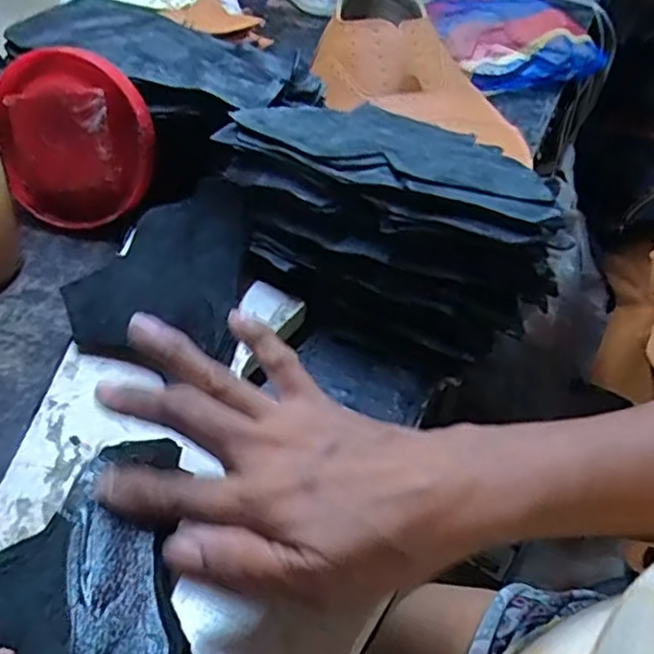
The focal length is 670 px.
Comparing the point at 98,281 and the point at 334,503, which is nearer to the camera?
the point at 334,503

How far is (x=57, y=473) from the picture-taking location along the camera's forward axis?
1.068 feet

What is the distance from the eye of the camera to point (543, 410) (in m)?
1.332

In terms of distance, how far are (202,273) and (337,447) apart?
0.184m

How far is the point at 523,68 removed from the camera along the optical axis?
0.717m

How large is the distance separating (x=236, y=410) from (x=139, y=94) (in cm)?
28.3

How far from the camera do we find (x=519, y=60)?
719 mm

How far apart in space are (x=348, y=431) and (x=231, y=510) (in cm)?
5.7

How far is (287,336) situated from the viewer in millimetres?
442

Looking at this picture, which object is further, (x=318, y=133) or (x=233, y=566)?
(x=318, y=133)

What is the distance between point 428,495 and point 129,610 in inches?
4.84

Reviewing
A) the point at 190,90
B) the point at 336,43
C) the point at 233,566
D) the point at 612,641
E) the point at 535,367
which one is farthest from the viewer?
the point at 535,367

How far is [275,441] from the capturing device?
0.883 feet

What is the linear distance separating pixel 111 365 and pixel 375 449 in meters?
0.179

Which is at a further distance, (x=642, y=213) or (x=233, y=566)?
(x=642, y=213)

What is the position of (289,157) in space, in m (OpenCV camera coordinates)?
(-0.022, -0.100, 0.393)

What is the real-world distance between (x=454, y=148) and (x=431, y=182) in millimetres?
56

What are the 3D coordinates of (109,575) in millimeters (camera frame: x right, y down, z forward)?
(-87, 99, 267)

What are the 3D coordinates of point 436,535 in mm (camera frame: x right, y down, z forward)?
(41, 79, 254)

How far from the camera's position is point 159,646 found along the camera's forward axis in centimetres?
24.5

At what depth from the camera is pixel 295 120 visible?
1.399 feet

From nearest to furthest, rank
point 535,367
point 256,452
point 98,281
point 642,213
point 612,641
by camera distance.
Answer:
point 612,641 < point 256,452 < point 98,281 < point 642,213 < point 535,367

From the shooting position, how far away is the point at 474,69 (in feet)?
2.341
